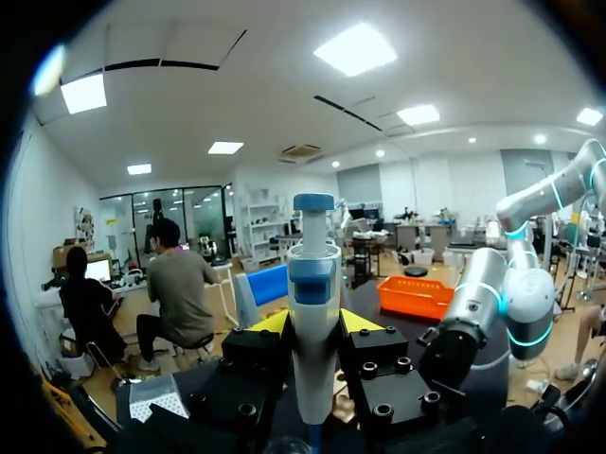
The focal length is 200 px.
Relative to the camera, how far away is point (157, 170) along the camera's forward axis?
11.576ft

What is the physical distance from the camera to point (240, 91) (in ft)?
5.67

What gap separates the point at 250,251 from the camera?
4.73 m

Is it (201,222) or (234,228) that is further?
(234,228)

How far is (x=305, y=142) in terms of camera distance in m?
3.76

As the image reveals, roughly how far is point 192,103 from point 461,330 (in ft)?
9.24

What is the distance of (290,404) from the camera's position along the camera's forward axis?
0.31m

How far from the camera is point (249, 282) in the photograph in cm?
38.6

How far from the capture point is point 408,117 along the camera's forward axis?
99.44 inches

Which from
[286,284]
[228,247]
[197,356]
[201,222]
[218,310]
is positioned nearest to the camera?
[286,284]

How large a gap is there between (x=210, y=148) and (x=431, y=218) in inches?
196.87

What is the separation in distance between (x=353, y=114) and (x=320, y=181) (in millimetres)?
3598

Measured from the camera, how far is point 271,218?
202.84 inches

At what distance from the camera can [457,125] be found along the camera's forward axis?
2.54 m

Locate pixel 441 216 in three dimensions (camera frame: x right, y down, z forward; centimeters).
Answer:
(262.3, -42.8, 350.4)

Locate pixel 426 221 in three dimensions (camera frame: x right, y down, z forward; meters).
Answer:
(2.691, -0.362, 4.247)

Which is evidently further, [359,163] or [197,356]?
[359,163]

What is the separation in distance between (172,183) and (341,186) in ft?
17.22

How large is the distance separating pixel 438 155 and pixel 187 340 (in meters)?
5.80

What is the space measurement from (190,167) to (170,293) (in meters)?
4.15

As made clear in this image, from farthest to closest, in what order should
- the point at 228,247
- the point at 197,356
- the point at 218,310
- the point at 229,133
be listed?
the point at 228,247, the point at 229,133, the point at 218,310, the point at 197,356

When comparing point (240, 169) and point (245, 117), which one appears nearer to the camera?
point (245, 117)

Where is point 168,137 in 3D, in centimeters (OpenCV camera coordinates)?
(-232.1, -159.3, 229.6)
